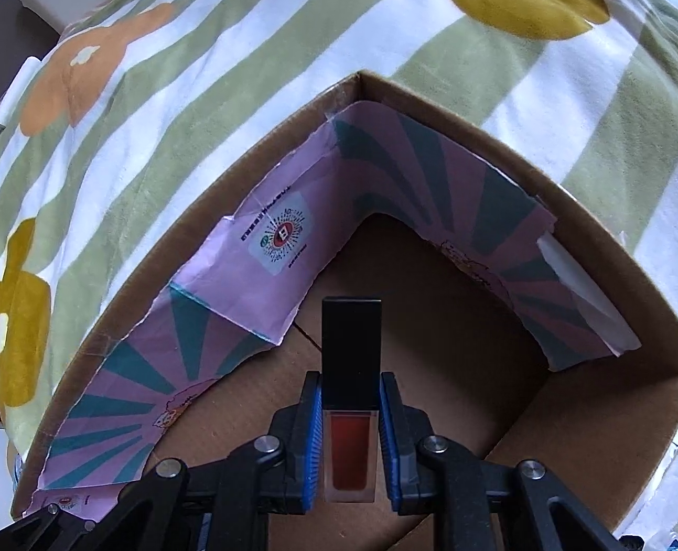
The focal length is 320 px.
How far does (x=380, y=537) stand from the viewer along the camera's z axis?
0.13 metres

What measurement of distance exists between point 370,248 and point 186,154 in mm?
165

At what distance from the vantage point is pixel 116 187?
0.752 ft

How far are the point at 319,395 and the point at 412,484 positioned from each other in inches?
1.88

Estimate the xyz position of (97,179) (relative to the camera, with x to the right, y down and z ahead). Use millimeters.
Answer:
(-233, -98, 238)

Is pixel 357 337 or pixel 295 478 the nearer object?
pixel 295 478

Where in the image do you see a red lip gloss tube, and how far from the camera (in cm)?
(350, 416), 10.0 cm

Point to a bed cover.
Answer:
[253, 49]

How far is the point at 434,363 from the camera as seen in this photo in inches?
5.94

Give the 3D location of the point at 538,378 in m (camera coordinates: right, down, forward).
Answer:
(0.104, 0.052, 0.139)

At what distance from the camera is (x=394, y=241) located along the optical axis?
172 mm

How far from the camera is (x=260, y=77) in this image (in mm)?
213

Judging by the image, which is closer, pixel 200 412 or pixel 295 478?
pixel 295 478

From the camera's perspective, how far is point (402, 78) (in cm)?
17.3

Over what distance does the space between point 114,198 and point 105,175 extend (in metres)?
0.04

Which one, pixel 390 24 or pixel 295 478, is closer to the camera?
pixel 295 478

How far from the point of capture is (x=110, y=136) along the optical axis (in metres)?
0.25

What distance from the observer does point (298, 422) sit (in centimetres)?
8.1

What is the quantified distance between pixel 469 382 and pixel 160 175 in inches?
10.15
